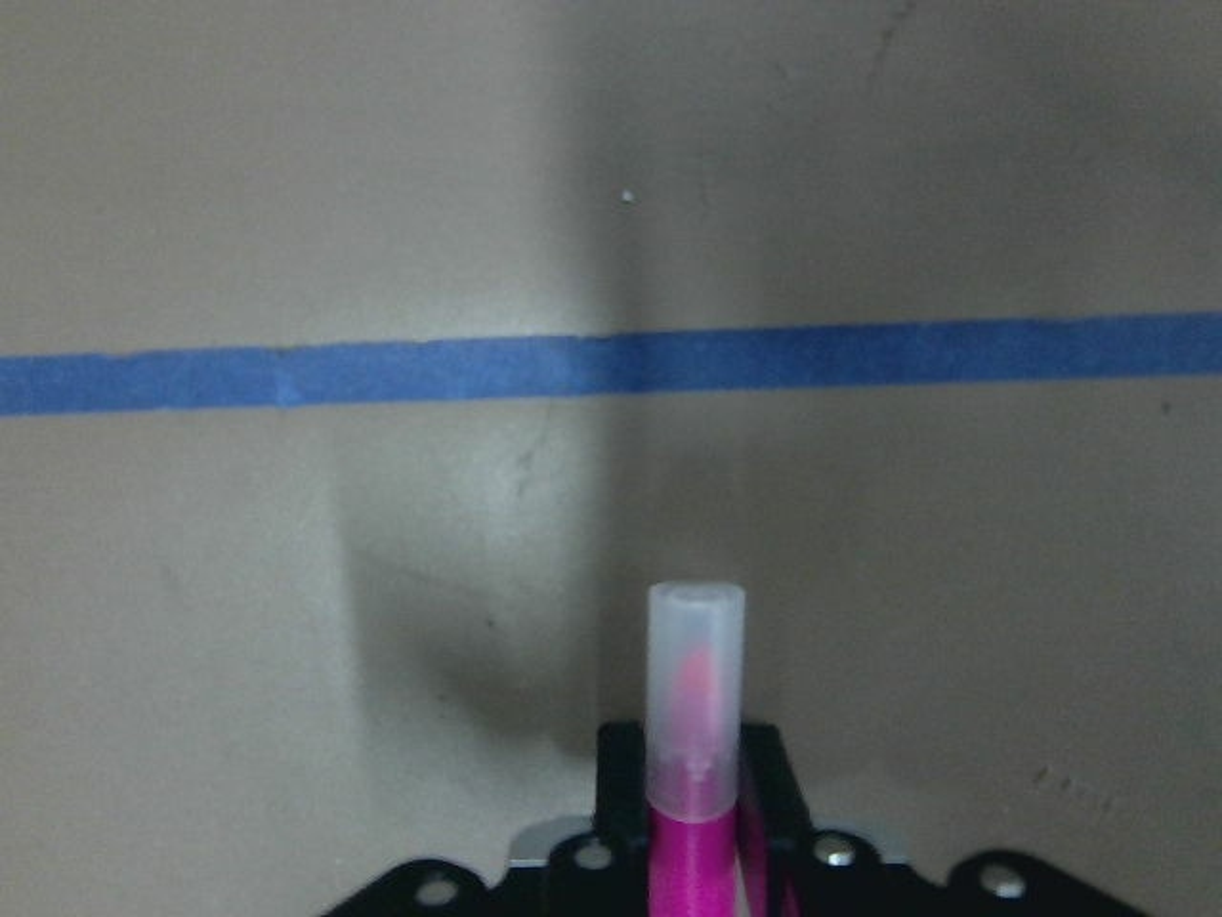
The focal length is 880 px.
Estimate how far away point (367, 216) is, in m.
0.15
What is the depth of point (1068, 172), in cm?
14.4
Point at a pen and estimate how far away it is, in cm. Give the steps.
Position in the image: (694, 688)
Endpoints: (646, 748), (738, 751)
Span in pixels = √((738 - 646)² + (751 - 748)²) = 92 px
Physical span ≈ 1.5 cm
Distance from the camera = focal length × physical span / span in pixels = 880 × 1.5 / 92 = 14.3 cm
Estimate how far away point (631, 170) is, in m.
0.15
